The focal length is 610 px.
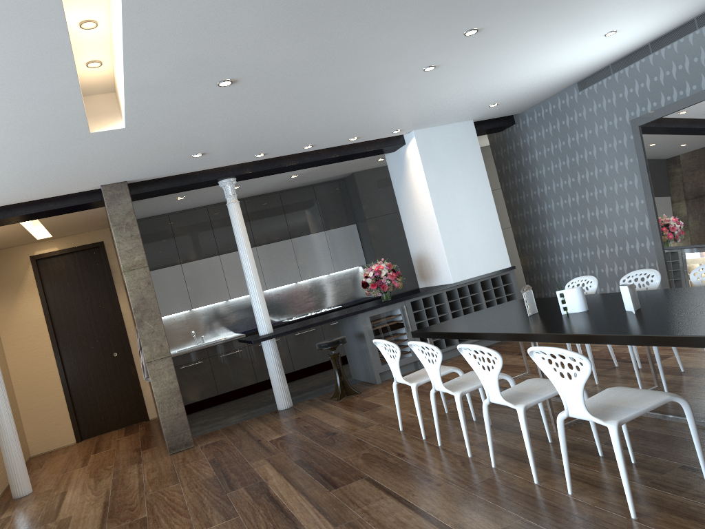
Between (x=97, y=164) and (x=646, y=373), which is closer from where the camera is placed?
(x=646, y=373)

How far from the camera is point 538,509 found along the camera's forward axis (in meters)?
3.14

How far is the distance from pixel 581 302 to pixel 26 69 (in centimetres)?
385

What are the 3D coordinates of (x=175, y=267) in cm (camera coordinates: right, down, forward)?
(-271, 5, 937)

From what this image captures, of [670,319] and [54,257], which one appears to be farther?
[54,257]

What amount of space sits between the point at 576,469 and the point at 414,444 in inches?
58.7

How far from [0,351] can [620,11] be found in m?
8.58

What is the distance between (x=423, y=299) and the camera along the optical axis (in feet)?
26.6

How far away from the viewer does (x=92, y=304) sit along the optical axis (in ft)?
30.3

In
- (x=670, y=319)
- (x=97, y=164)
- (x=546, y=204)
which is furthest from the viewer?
(x=546, y=204)

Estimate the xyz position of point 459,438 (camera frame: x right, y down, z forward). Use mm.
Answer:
(807, 1311, 4604)

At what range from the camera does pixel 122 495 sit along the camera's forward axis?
5451 millimetres

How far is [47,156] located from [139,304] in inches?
79.0

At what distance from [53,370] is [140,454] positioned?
2.75m

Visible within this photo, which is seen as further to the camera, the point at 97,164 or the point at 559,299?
the point at 97,164

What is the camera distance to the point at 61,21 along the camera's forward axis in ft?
10.0

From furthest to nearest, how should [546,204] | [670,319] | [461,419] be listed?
[546,204] > [461,419] > [670,319]

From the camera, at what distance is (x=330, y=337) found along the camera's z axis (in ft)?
31.7

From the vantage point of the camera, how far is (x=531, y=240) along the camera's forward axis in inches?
361

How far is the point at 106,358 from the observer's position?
921 centimetres

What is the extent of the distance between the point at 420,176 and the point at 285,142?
6.80ft

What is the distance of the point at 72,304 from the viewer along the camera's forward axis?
9.12m

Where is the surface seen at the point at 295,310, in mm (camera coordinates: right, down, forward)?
(-960, 785, 10317)
